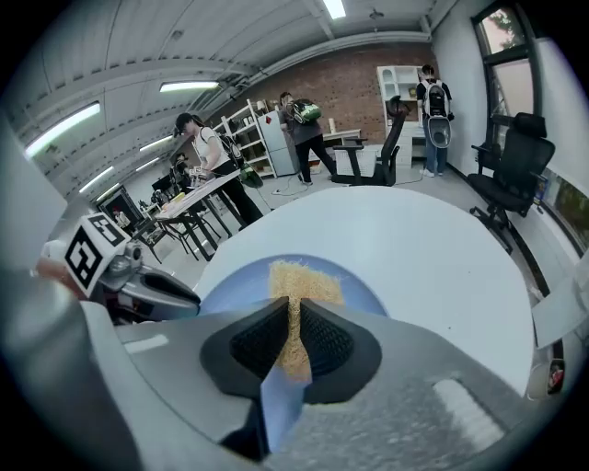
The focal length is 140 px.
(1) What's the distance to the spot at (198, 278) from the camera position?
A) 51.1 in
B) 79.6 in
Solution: A)
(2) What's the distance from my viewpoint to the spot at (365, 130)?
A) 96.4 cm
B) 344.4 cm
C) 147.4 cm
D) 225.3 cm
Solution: D)
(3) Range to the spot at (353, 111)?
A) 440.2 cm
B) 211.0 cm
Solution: B)
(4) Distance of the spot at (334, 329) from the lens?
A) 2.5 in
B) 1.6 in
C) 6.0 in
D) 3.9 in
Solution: A)
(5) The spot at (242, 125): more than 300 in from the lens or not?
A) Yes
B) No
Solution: B)
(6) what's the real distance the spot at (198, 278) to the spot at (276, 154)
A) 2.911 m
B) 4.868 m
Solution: A)
